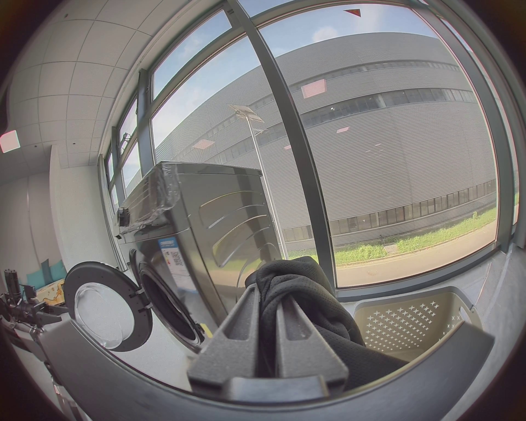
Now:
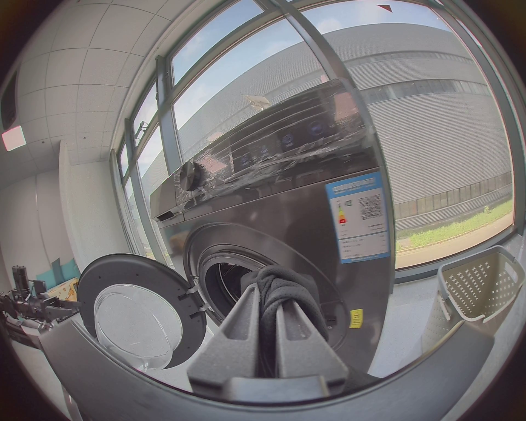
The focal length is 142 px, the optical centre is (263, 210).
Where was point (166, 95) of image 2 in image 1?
[145, 110]
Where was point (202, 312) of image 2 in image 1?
[148, 308]
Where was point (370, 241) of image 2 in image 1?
[184, 280]
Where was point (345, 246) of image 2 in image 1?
[176, 278]
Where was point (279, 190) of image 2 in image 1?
[146, 238]
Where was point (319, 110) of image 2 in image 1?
[148, 192]
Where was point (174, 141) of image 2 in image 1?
[150, 157]
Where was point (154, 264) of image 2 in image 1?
[113, 270]
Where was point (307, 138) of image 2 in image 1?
[145, 212]
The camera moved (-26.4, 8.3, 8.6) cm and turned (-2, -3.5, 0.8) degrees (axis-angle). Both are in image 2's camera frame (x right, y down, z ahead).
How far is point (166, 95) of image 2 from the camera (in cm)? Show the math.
Match in image 1: (145, 110)
Lens distortion: too large to triangulate
Depth by eye ≈ 115.6 cm
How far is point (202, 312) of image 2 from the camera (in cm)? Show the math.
Match in image 1: (148, 308)
Lens distortion: too large to triangulate
Depth by eye ≈ 38.6 cm
